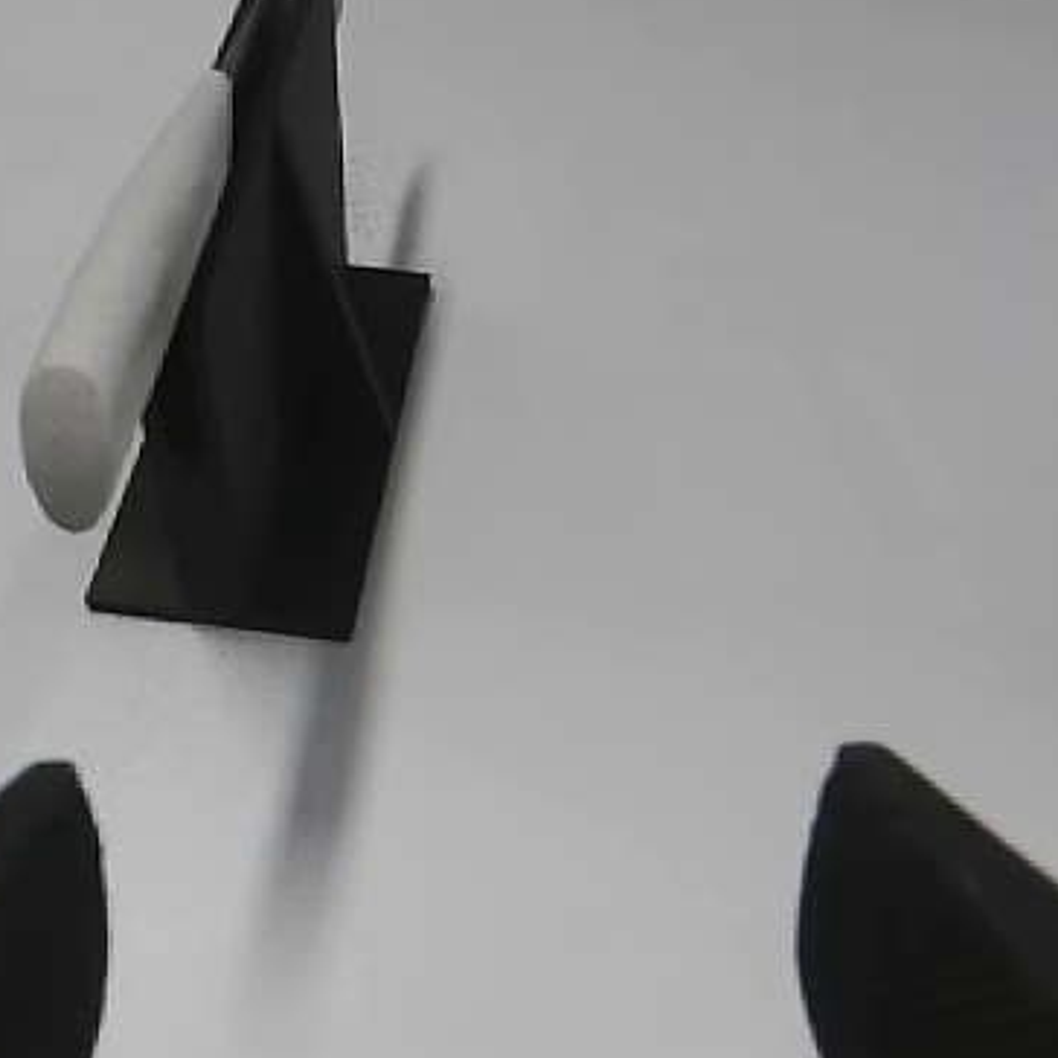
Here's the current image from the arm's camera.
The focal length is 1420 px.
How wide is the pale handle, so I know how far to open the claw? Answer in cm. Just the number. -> 2.4
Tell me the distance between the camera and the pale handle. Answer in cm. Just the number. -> 28.7
